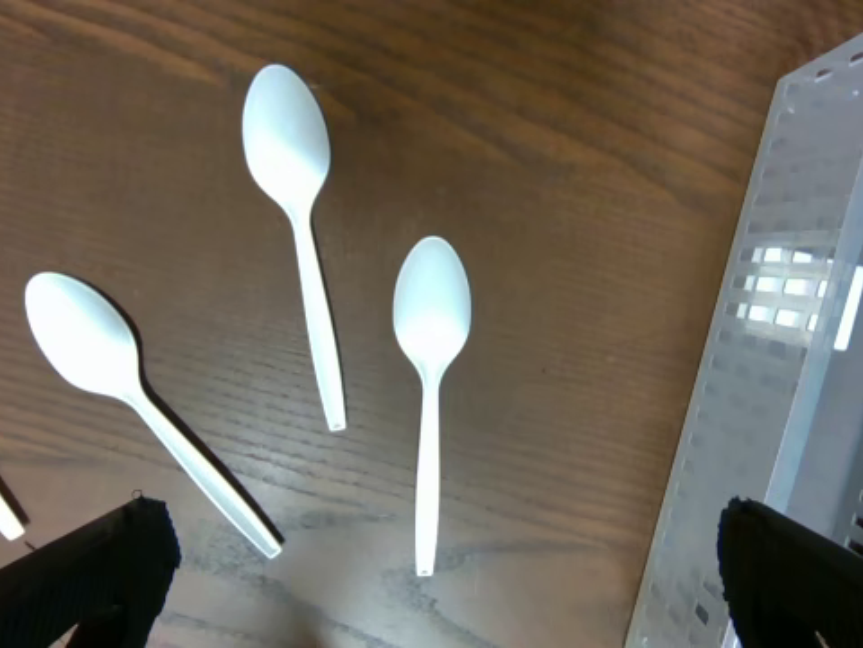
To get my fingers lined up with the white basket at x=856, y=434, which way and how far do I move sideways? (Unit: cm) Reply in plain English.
I need to move sideways to line up with the white basket at x=856, y=434, and the move is 22.9 cm to the right.
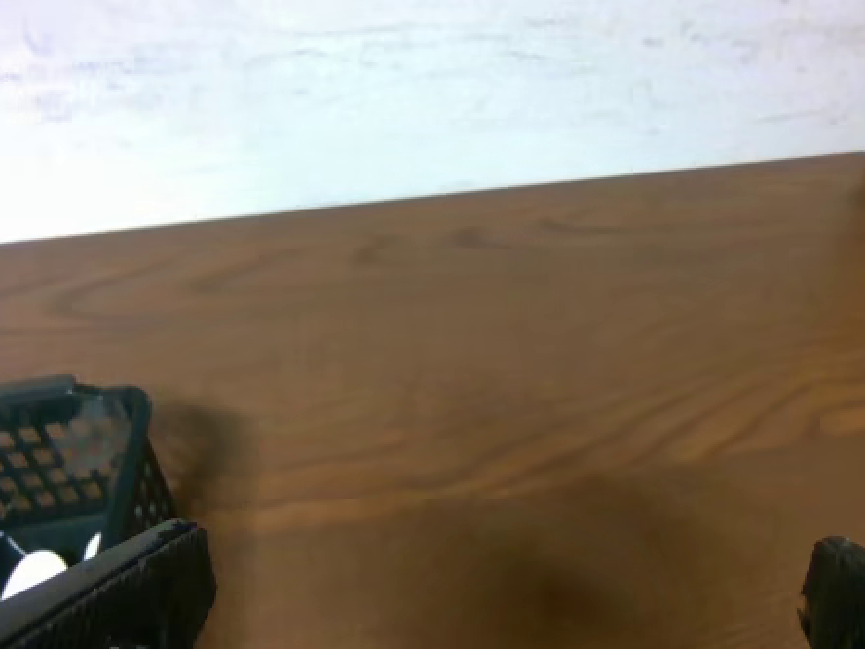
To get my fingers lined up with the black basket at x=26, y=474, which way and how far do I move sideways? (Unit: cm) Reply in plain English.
I need to move sideways to line up with the black basket at x=26, y=474, and the move is 24.9 cm to the left.
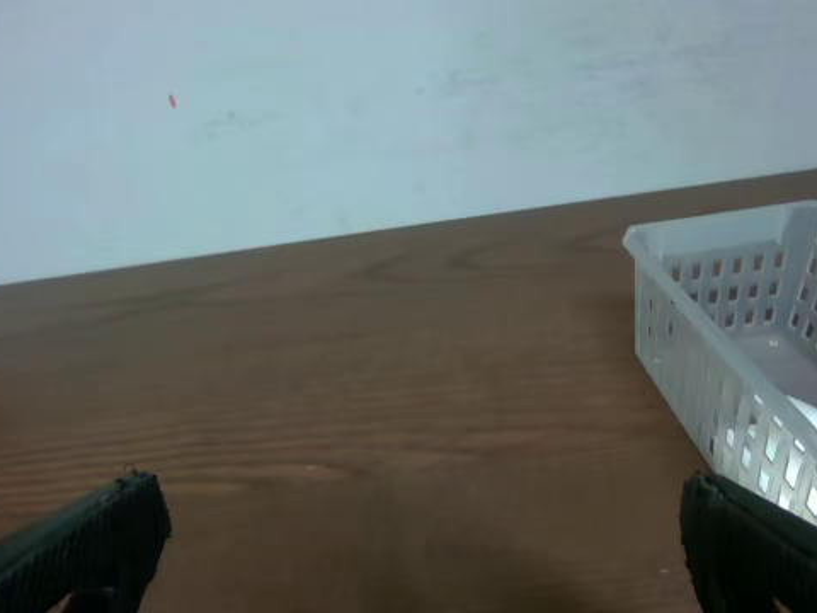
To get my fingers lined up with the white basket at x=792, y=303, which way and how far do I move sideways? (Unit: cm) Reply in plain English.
I need to move sideways to line up with the white basket at x=792, y=303, and the move is 24.8 cm to the right.
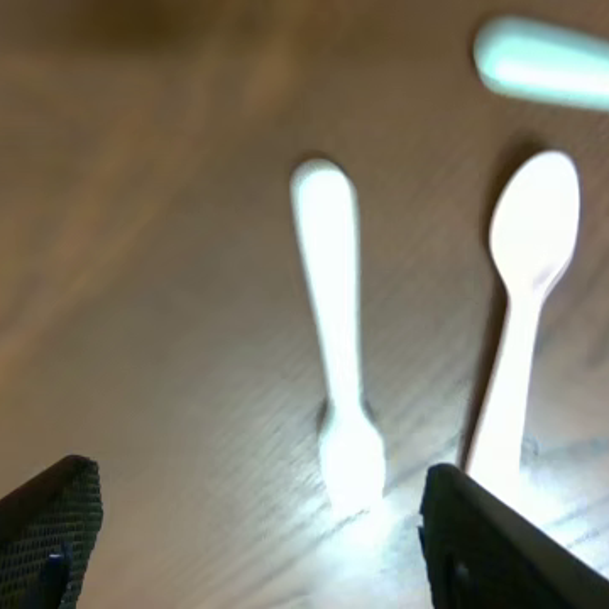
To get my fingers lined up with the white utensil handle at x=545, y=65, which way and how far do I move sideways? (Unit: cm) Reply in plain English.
I need to move sideways to line up with the white utensil handle at x=545, y=65, and the move is 10.6 cm to the right.
